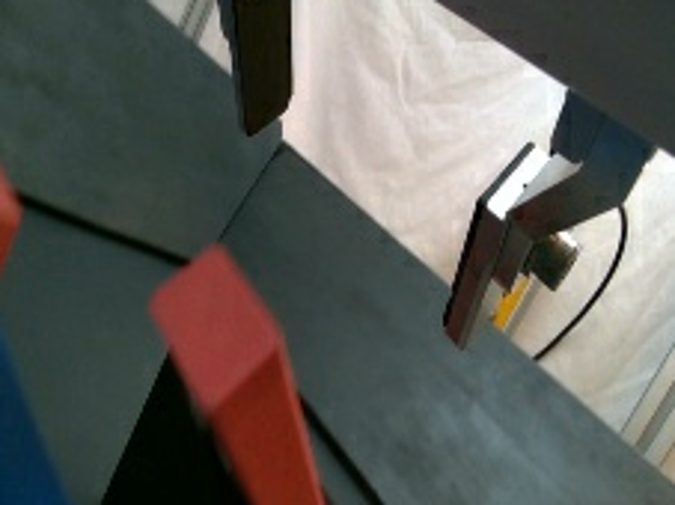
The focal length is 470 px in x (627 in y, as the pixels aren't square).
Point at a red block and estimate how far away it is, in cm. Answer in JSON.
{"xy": [224, 340], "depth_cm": 13.4}
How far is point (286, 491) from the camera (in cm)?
17.2
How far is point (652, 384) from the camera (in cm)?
45.3
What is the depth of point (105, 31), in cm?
45.1
